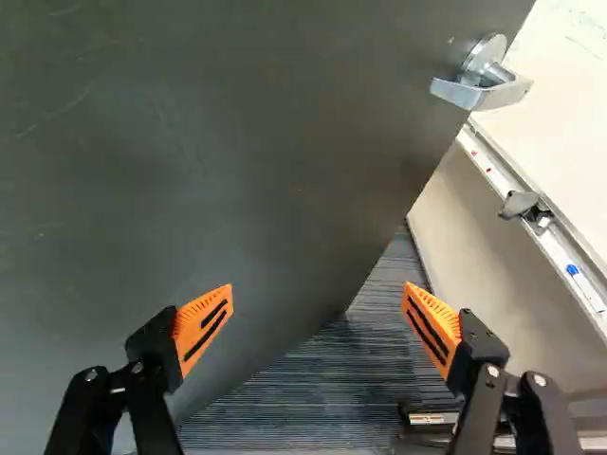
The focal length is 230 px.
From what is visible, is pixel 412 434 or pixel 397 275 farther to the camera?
pixel 397 275

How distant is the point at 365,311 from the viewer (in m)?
1.14

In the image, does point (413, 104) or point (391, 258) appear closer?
point (413, 104)

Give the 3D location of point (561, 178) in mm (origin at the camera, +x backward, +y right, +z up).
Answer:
(-593, 682, 161)

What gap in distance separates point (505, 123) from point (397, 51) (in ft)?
2.76

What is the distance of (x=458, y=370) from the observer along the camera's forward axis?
0.366ft

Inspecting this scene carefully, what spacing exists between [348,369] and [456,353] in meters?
1.01

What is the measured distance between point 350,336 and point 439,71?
1.03 metres

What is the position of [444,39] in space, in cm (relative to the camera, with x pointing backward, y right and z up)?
(-24.4, 14.7, 22.1)

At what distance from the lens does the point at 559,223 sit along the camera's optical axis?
23.86 inches

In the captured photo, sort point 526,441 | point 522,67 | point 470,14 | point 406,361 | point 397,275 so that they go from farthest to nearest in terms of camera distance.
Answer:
point 397,275 > point 406,361 > point 522,67 > point 470,14 > point 526,441

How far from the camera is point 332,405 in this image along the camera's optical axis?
2.917 feet

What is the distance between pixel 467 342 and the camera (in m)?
0.11

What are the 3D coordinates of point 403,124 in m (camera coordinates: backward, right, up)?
(-0.317, 0.130, 0.160)

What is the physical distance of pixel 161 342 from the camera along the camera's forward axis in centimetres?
11.4

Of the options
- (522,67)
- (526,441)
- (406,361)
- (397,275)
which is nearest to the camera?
(526,441)

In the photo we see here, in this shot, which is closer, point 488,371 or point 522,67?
point 488,371

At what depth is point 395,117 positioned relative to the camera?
29.7cm

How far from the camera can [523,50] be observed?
71.5 cm

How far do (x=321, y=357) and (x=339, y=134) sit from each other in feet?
3.19

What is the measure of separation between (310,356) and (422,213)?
1128 millimetres

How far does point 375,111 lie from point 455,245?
3.734 ft

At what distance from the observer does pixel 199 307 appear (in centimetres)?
14.4
